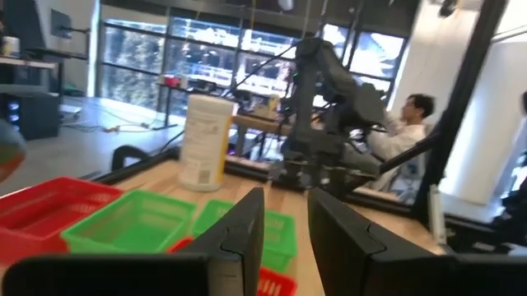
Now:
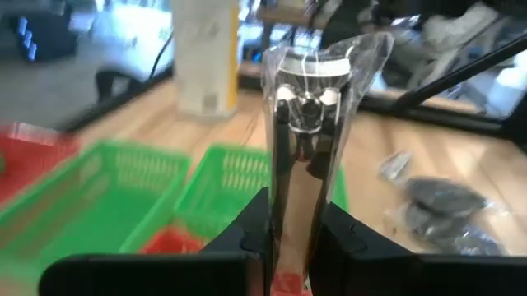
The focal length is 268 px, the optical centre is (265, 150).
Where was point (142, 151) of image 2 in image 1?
[164, 198]
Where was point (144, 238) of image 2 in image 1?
[171, 242]
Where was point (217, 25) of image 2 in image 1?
[217, 126]
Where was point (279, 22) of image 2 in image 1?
[250, 127]
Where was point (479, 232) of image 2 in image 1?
hidden
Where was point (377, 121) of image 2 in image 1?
hidden
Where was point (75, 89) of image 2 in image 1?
[47, 167]
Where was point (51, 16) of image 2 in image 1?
[43, 101]
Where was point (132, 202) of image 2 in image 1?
[149, 235]
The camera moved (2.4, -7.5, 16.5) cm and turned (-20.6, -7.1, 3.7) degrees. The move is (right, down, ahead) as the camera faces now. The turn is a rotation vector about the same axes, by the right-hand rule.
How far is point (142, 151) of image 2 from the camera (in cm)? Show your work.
Same point in image 1: (164, 198)
Lens distortion: small
Without the rotation = (164, 198) rotated by (20.6, 7.1, -3.7) degrees = (201, 106)
Disparity in x = 201 − 142 = 59 px
Pixels from centre = 201 − 265 = -64 px
Depth = (focal length × move right − pixels from centre × move ahead) / disparity = (268 × 2.4 − (-64) × 16.5) / 59 = (643.2 − (-1056)) / 59 = 1699.2 / 59 = 28.8 cm
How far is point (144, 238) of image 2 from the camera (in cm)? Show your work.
Same point in image 1: (171, 242)
Lens distortion: small
Without the rotation = (171, 242) rotated by (20.6, 7.1, -3.7) degrees = (214, 145)
Disparity in y = 145 − 238 = -93 px
Pixels from centre = 145 − 150 = -5 px
Depth = (focal length × move down − pixels from centre × move ahead) / disparity = (268 × (-7.5) − (-5) × 16.5) / (-93) = (-2010 − (-82.5)) / (-93) = -1927.5 / (-93) = 20.7 cm
